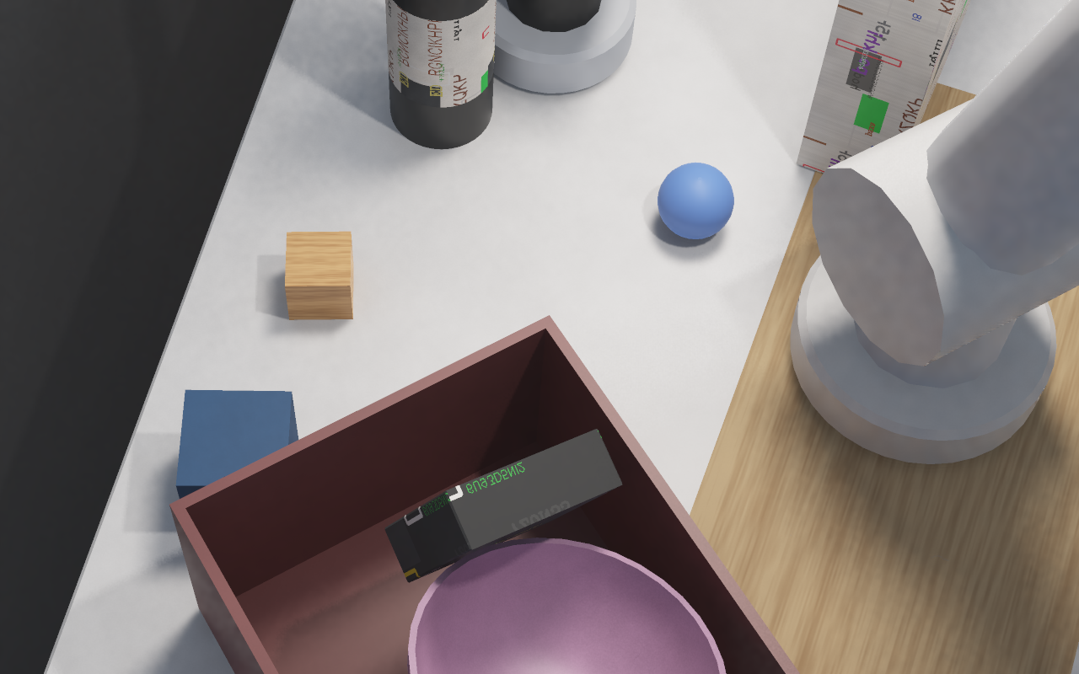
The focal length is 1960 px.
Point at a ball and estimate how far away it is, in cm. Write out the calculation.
Pixel: (695, 200)
Opposite edges: (657, 200), (733, 200)
Apparent size = 733 − 657 = 76 px
True size ≈ 4.2 cm
Distance from the camera = focal length × true size ÷ apparent size = 1960 × 4.2 ÷ 76 = 108.3 cm
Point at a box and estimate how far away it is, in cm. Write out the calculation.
Pixel: (502, 505)
Opposite edges: (394, 550), (609, 457)
Apparent size = √((609 − 394)² + (550 − 457)²) = 234 px
True size ≈ 10.7 cm
Distance from the camera = focal length × true size ÷ apparent size = 1960 × 10.7 ÷ 234 = 89.6 cm
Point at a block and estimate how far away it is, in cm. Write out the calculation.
Pixel: (319, 275)
Opposite edges: (319, 232), (319, 318)
Apparent size = 318 − 232 = 86 px
True size ≈ 4.7 cm
Distance from the camera = focal length × true size ÷ apparent size = 1960 × 4.7 ÷ 86 = 107.1 cm
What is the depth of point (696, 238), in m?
1.10
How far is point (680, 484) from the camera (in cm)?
103.3
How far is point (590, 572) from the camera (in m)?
0.89
